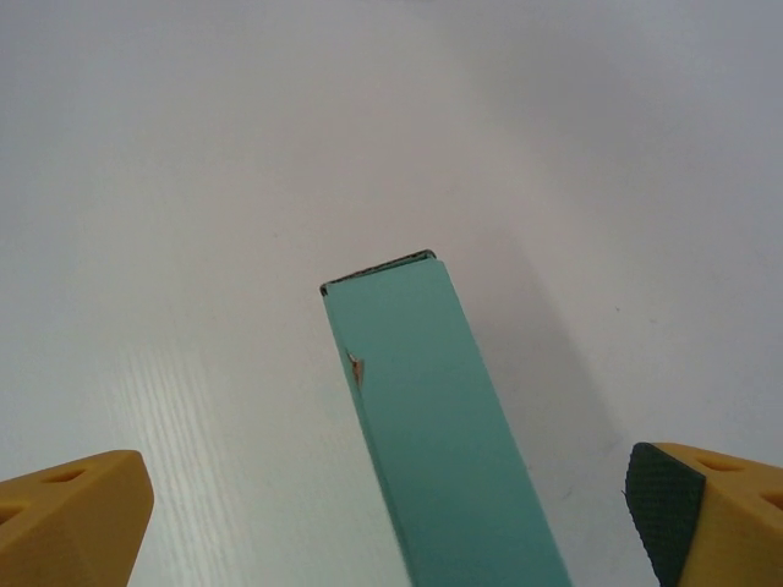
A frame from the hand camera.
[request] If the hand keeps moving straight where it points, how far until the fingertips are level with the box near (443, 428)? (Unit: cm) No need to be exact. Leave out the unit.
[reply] 3
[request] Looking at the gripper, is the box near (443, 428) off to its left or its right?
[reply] right
